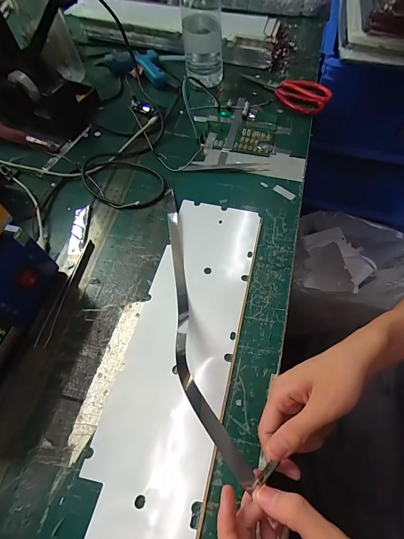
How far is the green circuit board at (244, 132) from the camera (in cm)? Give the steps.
Edge pixels: (207, 128), (275, 138)
Actual span ~ 12.1 cm
Span in the image = sqrt((275 - 207)**2 + (138 - 128)**2) = 69 px
Focal length ~ 290 px
Depth = focal length * actual span / span in the image = 290 * 12.1 / 69 = 50.9 cm
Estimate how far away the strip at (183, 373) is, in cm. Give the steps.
Edge pixels: (168, 213), (271, 476)
Actual span ~ 32.7 cm
Span in the image = sqrt((271 - 168)**2 + (476 - 213)**2) = 282 px
Depth = focal length * actual span / span in the image = 290 * 32.7 / 282 = 33.6 cm
